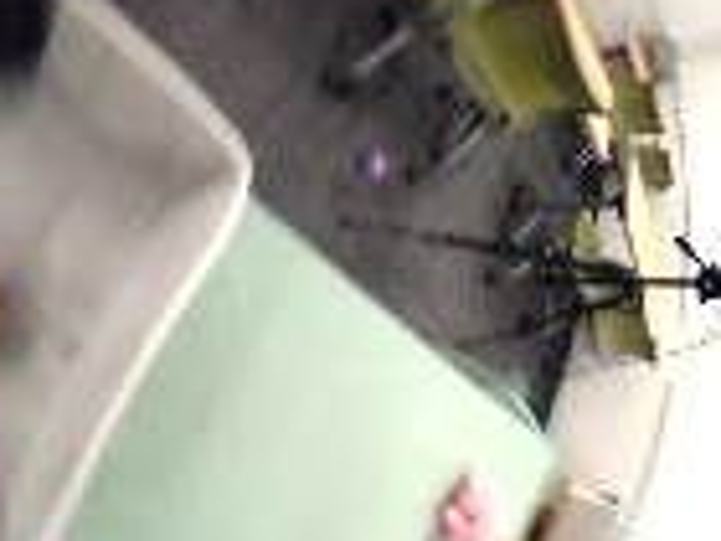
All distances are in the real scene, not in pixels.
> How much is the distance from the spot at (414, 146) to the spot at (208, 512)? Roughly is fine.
approx. 148 cm
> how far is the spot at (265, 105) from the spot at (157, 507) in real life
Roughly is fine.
approx. 117 cm
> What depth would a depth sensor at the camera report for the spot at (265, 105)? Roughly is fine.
approx. 117 cm
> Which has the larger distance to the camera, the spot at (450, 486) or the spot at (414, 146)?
the spot at (414, 146)
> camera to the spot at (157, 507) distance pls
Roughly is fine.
approx. 30 cm
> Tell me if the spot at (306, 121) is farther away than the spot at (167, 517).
yep
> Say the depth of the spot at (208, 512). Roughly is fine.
approx. 33 cm
